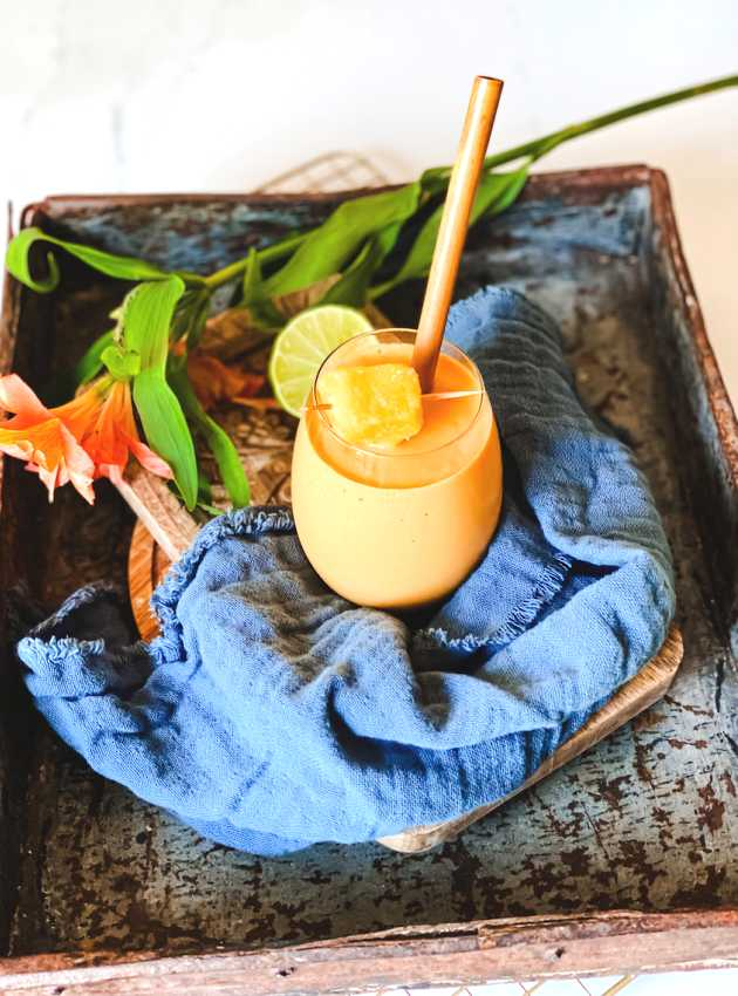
* **the lime slice observed depth:** 875 millimeters
* **measured depth of the mango chunk:** 705 millimeters
* **est. distance the glass of smoothie at <404, 432> to the lime slice at <309, 349>:** 177 millimeters
* **true distance the wooden straw at <455, 226> to the blue cloth napkin at <361, 677>:** 180 millimeters
* **camera depth of the blue cloth napkin:** 730 millimeters
* **relative depth point <298, 261> wrt the glass of smoothie at <404, 432>:** 192 millimeters
* **distance between point <722, 809> and the mango chunk at <374, 403>:** 235 millimeters
